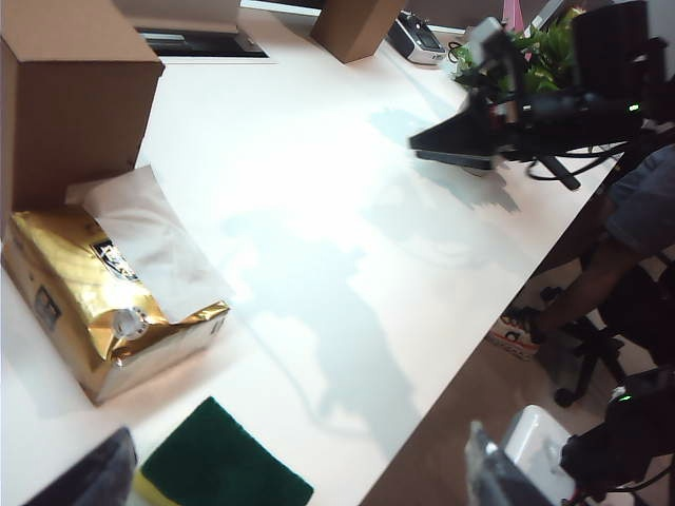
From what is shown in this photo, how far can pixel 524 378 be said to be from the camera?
6.523 ft

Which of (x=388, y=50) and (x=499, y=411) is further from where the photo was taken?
(x=499, y=411)

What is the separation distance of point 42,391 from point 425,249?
1.613ft

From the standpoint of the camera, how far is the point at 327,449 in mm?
401

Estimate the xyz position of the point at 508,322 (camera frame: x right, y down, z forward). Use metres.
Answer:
(0.728, 0.304, 2.153)

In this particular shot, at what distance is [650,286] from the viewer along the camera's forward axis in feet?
6.07

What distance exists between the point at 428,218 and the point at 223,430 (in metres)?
0.49

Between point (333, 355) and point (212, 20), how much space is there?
2.032 ft

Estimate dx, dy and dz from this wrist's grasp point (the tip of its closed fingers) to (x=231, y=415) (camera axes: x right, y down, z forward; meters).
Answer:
(-0.075, 0.080, 0.255)

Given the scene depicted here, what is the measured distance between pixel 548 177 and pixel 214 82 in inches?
34.10

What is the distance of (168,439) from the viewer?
0.31 metres

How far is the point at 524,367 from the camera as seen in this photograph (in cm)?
204.3

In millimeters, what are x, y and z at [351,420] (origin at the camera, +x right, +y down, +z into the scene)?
(5, 150, 432)

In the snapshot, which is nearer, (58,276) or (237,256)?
(58,276)

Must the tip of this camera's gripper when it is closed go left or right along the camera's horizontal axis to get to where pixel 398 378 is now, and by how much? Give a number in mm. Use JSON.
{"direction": "right", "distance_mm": 62}

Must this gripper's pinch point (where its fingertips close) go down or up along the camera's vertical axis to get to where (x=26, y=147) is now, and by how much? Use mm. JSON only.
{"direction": "up", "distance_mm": 106}

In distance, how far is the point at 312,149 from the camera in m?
0.70

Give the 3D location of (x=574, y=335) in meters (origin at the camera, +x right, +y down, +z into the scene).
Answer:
(1.083, 0.388, 2.288)

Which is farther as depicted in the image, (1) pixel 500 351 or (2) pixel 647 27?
(1) pixel 500 351

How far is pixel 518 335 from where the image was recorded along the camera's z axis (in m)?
2.12

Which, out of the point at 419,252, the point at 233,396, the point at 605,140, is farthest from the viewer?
the point at 419,252

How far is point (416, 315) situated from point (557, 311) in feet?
5.50

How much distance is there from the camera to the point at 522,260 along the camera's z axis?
81.7 centimetres

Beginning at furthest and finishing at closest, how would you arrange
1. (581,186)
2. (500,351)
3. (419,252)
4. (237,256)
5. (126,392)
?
(500,351) > (581,186) > (419,252) > (237,256) > (126,392)

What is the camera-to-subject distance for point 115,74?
30.8 centimetres

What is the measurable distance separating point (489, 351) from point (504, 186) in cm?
116.0

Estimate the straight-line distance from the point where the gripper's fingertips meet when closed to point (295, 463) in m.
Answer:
0.31
